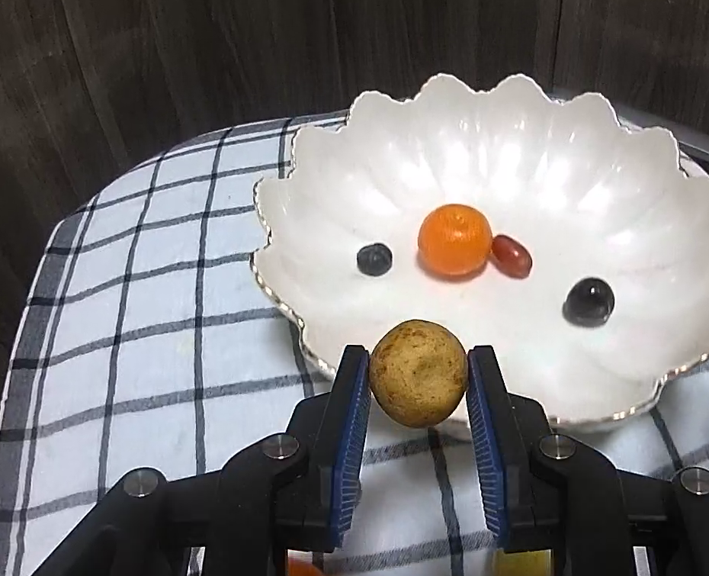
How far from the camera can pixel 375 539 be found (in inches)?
7.71

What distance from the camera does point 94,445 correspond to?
0.771ft

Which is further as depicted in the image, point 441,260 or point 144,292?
point 144,292

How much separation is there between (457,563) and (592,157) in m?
0.289

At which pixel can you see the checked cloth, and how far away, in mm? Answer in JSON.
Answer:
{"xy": [134, 301], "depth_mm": 307}

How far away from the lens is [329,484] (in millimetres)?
73

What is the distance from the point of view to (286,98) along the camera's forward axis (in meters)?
0.718

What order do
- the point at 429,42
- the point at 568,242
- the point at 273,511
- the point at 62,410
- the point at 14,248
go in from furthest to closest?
1. the point at 429,42
2. the point at 14,248
3. the point at 568,242
4. the point at 62,410
5. the point at 273,511

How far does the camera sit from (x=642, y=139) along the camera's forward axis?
10.90 inches

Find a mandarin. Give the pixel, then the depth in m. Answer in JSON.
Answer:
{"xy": [456, 240], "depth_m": 0.266}

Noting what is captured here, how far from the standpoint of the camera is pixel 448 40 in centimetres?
61.2

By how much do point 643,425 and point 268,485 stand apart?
0.721 feet

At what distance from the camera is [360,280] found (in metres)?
0.292

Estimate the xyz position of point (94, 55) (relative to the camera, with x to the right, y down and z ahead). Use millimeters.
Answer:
(-312, -255, 434)

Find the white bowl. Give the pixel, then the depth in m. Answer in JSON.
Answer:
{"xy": [652, 210], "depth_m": 0.270}

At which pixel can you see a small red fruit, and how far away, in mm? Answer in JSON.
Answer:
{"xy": [511, 255], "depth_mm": 274}

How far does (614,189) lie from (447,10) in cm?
43.6

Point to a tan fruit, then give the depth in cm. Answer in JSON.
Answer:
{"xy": [418, 374], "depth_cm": 10.8}

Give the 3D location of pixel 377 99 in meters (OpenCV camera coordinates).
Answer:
(0.015, -0.140, 0.330)

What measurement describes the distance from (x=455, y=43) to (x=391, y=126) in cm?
38.2

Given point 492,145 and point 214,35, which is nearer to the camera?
point 492,145

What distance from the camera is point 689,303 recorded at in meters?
0.211
